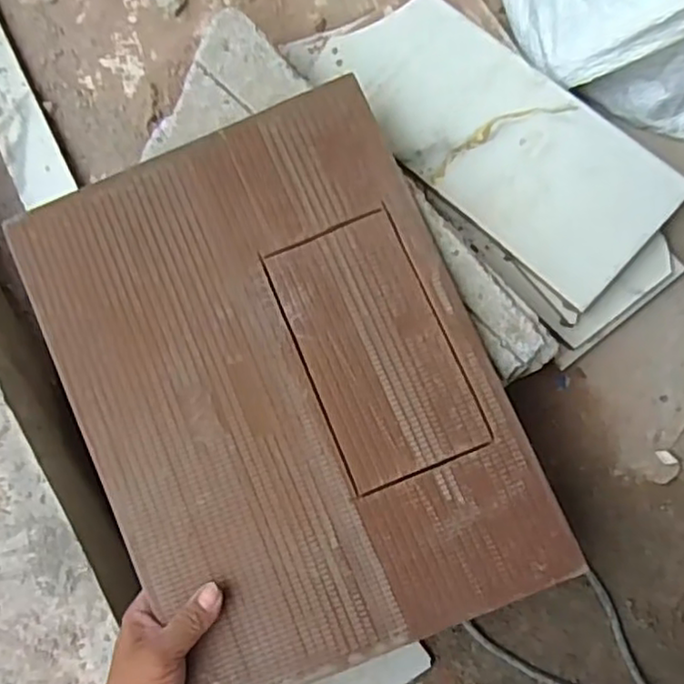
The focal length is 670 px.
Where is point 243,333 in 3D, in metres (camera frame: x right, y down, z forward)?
(-0.073, -0.004, 0.488)

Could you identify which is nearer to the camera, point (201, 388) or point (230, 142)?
point (201, 388)

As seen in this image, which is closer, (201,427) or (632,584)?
(201,427)

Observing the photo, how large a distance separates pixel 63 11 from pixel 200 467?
486 mm

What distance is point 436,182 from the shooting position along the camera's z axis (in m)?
0.574

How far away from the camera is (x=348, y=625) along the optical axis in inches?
16.78

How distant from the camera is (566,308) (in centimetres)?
55.0

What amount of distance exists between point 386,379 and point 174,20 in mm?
420

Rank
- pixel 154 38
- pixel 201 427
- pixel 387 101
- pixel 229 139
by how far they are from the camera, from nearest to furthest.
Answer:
pixel 201 427
pixel 229 139
pixel 387 101
pixel 154 38

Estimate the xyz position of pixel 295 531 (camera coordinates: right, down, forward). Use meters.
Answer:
(-0.033, 0.132, 0.446)

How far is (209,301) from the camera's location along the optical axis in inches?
19.54

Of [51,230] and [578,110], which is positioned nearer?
[51,230]

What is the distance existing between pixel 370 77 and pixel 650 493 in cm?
41.2

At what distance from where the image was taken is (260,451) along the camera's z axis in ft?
1.515

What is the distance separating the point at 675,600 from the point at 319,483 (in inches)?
12.41

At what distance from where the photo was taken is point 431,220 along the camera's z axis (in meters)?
0.516

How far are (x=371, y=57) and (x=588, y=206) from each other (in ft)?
0.708

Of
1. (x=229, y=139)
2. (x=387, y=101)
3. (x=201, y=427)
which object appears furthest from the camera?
(x=387, y=101)

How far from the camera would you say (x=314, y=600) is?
0.432 meters

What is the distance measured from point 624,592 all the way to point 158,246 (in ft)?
1.514

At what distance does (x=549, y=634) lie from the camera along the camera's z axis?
1.761 feet

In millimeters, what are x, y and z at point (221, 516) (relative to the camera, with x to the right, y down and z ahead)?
(-85, 122, 450)

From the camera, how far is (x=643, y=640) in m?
0.526
